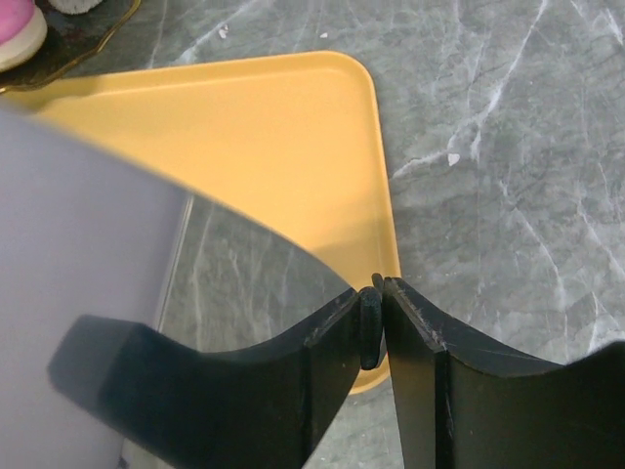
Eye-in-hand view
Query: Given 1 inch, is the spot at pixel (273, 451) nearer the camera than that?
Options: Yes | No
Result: No
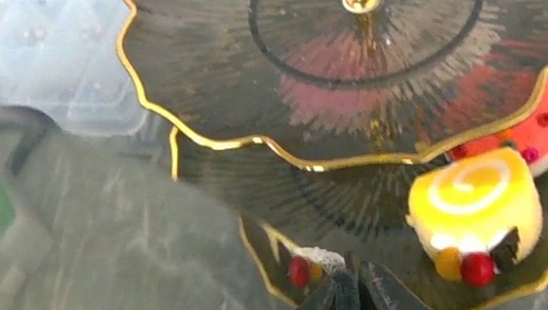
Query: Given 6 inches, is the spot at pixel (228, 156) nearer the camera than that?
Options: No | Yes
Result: No
